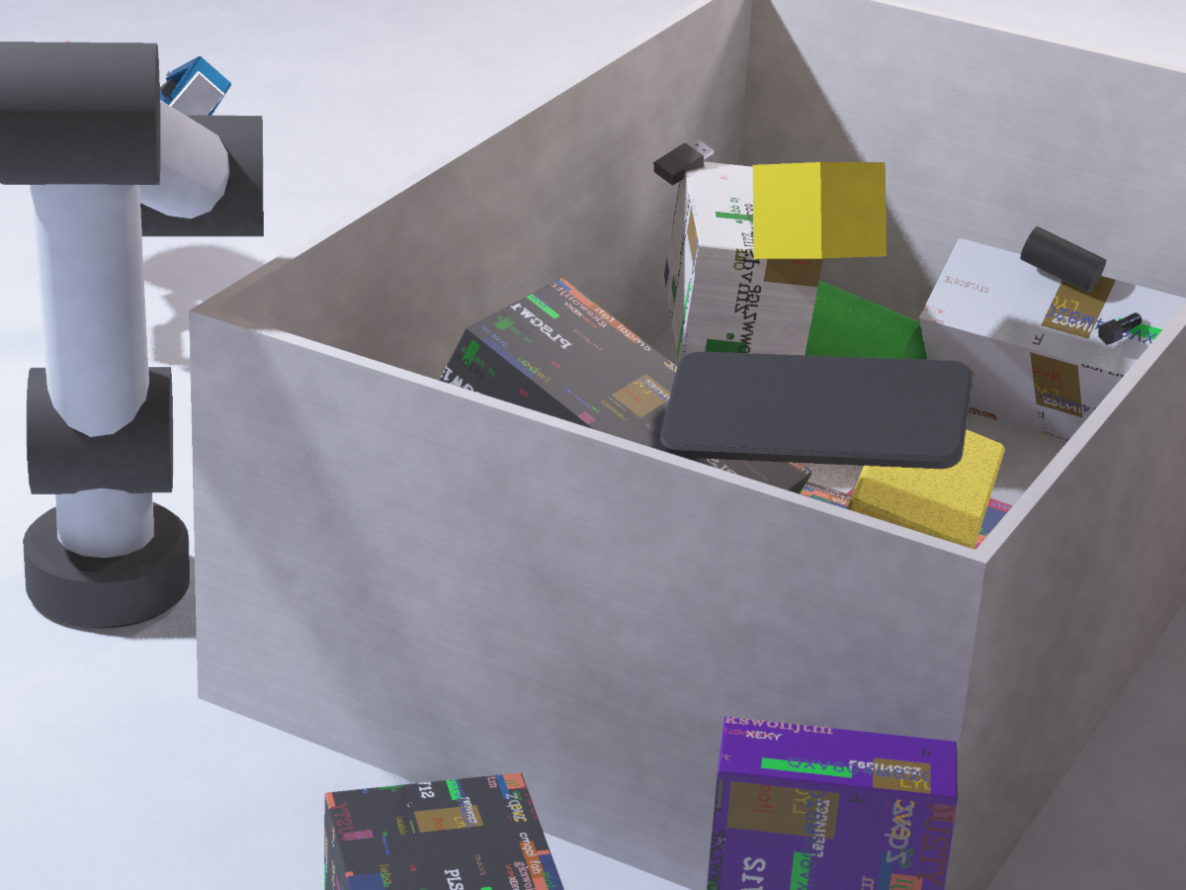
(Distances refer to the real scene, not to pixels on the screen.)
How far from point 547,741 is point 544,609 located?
0.07 m

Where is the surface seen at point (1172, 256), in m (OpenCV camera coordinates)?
(0.357, -0.116, 1.642)

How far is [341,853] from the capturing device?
1.15 meters

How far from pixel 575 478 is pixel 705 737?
0.13m

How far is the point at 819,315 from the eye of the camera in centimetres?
162.3

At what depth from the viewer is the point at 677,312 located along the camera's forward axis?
155.0 centimetres

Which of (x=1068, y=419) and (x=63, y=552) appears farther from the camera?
(x=1068, y=419)

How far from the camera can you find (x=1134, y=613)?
1.37m

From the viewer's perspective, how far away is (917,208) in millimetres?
1715

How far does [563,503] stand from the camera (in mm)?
1183

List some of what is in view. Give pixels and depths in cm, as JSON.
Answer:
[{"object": "phone", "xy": [818, 409], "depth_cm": 129.8}, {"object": "box", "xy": [728, 273], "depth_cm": 149.3}]

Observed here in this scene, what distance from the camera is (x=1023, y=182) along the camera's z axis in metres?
1.67

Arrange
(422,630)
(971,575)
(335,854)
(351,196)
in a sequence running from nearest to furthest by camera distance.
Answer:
(971,575) → (335,854) → (422,630) → (351,196)

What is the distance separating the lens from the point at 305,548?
1.27 m

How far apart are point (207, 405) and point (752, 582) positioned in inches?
11.37

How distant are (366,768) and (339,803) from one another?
0.13 meters

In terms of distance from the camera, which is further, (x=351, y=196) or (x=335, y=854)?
(x=351, y=196)

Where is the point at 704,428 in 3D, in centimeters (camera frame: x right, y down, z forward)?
(5.4, -0.8, 129.8)
